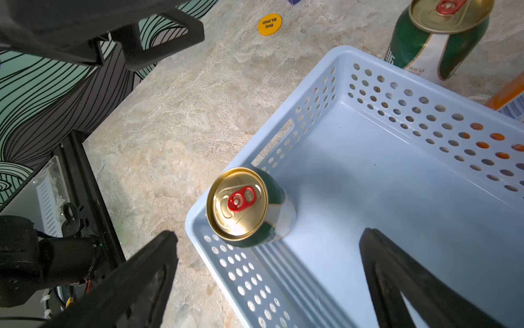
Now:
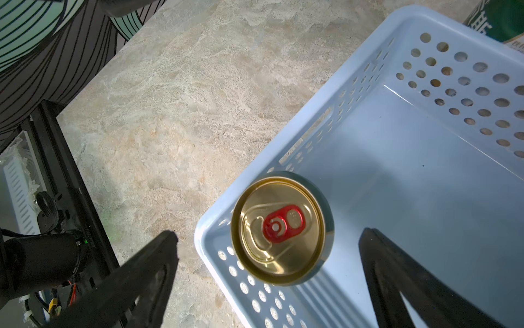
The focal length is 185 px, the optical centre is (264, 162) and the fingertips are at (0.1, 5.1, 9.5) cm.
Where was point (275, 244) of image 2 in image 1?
[236, 214]
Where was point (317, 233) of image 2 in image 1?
[264, 204]
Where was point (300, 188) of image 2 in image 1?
[254, 174]
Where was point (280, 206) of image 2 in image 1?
[240, 187]
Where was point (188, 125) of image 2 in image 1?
[188, 143]
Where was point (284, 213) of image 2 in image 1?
[242, 192]
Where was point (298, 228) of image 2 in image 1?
[251, 201]
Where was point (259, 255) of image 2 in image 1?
[225, 223]
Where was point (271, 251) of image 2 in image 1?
[233, 219]
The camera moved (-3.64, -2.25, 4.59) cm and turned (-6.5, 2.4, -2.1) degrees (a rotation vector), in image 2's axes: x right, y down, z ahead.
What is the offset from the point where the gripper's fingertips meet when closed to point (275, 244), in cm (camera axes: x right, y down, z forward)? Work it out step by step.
In image 1: (236, 214)
Lens distortion: small
Without the rotation = (236, 214) rotated by (6.5, -2.4, 2.1) degrees = (227, 191)
Parallax in y = 191 - 244 = -53 px
Pixels from centre = 191 - 162 = 29 px
Depth = (focal length · move down - pixels from centre · move ahead) / parallax = (185 · (-2.25) - 29 · 4.59) / (-53) = (-416.25 - 133.11) / (-53) = -549.36 / (-53) = 10.4 cm
Right of the camera ≈ 0.6 cm
Down from the camera ≈ 4.4 cm
From the fingertips = (right, down, depth) - fingertips = (0.6, 4.4, 10.4) - (0.1, 5.1, 9.5) = (0.5, -0.7, 0.9) cm
Would closing now pinch that exact spot? maybe
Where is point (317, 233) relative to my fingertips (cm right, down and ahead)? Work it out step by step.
In image 1: (264, 204)
Lens distortion: small
Without the rotation = (264, 204) rotated by (6.5, -2.4, 2.1) degrees = (255, 182)
Parallax in x = 255 - 317 = -62 px
Pixels from centre = 255 - 264 = -9 px
Depth = (focal length · move right - pixels from centre · move ahead) / parallax = (185 · (-3.64) - (-9) · 4.59) / (-62) = (-673.4 - (-41.31)) / (-62) = -632.09 / (-62) = 10.2 cm
Right of the camera ≈ 2.9 cm
Down from the camera ≈ 3.7 cm
From the fingertips = (right, down, depth) - fingertips = (2.9, 3.7, 10.2) - (0.1, 5.1, 9.5) = (2.8, -1.4, 0.7) cm
Would closing now pinch that exact spot? maybe
